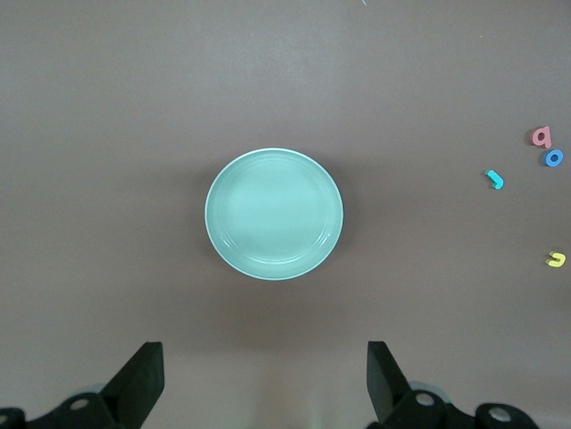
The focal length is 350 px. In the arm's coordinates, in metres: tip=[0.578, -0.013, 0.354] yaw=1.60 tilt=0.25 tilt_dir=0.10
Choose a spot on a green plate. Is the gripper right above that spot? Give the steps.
Green plate: pixel (274, 213)
Going straight down, the gripper lands at: (275, 180)
Error right in the picture: about -0.003 m
Error up in the picture: about -0.048 m
Picture right, in the arm's axes = (cos(yaw), sin(yaw)) = (cos(1.60), sin(1.60)) = (-0.029, 1.000)
Picture up, in the arm's axes = (-sin(yaw), cos(yaw)) = (-1.000, -0.029)
Move = error right * picture right + error up * picture up = -0.003 * (-0.029, 1.000) + (-0.048) * (-1.000, -0.029) = (0.048, -0.002) m
Target = tip + move = (0.578, -0.013) + (0.048, -0.002) = (0.626, -0.015) m
Length of the move = sqrt(0.048^2 + (-0.002)^2) = 0.048 m
Lined up (within 0.02 m)? 0.048 >= 0.02, so no
